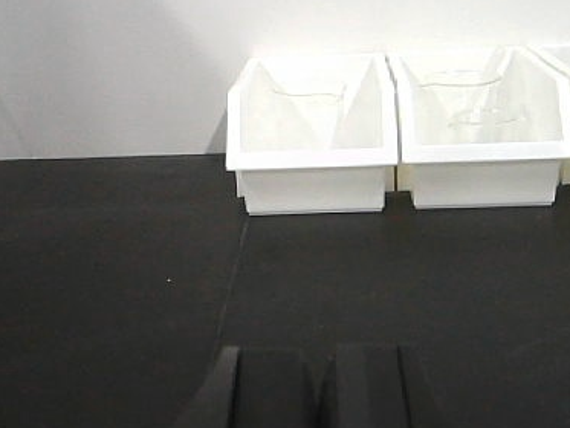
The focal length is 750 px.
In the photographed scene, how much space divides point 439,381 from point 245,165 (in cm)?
29.5

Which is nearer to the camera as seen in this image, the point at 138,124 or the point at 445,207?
the point at 445,207

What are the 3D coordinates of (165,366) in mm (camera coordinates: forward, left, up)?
(484, 75, -96)

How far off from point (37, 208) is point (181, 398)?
1.264 ft

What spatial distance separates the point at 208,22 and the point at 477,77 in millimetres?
306

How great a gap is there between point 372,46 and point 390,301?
40.2 cm

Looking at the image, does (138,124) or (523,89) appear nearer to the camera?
(523,89)

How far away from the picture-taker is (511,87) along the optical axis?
79.5 cm

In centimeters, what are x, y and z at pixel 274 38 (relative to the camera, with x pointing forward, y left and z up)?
(85.8, 1.2, 19.9)

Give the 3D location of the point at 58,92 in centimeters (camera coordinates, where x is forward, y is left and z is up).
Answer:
(89.6, 26.3, 14.2)

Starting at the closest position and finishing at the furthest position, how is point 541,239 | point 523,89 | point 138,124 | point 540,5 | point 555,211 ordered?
point 541,239 → point 555,211 → point 523,89 → point 540,5 → point 138,124

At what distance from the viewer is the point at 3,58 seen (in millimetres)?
885

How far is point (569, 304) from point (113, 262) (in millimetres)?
360

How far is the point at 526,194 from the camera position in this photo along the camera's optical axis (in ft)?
2.26

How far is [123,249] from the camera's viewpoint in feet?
2.17

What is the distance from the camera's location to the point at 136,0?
85.1 cm

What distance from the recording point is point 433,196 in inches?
27.39

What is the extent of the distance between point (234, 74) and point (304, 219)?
25.4 centimetres

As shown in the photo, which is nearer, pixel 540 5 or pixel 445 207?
pixel 445 207

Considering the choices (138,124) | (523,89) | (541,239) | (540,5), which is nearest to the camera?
(541,239)

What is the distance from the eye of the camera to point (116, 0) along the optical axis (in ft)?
2.80

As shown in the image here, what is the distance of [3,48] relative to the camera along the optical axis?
0.88 m

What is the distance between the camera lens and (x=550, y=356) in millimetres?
463
